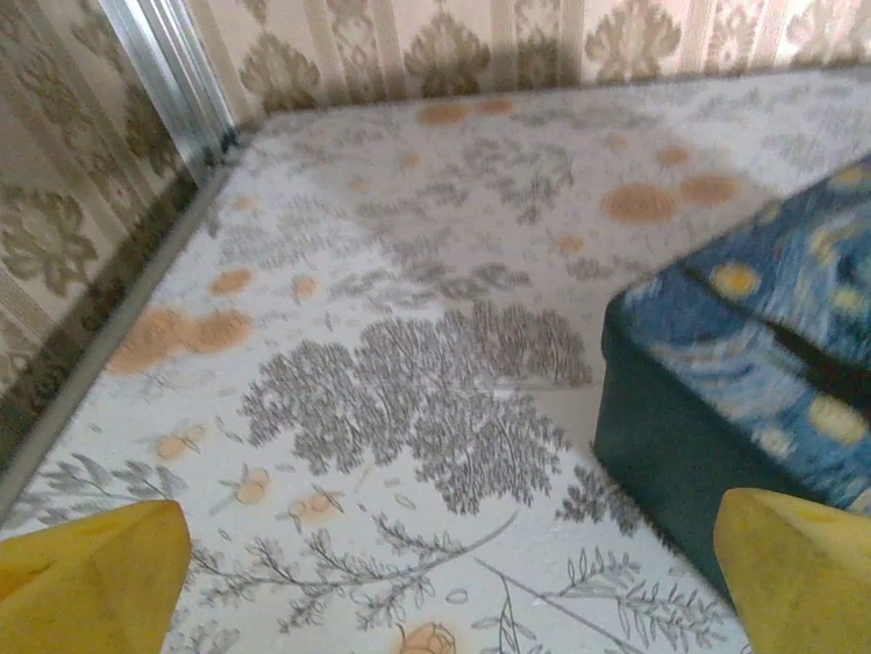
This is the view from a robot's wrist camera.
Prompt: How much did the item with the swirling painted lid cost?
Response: I can't tell from a photo.

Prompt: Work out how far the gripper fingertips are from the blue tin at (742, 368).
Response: approximately 3.4 in

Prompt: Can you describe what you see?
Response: I see a box with a blue and yellow swirling painted top on a white surface printed with grey and orange plants, with patterned wallpaper behind it and my yellow gripper fingers at the lower edges.

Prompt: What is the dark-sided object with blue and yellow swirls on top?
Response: Box

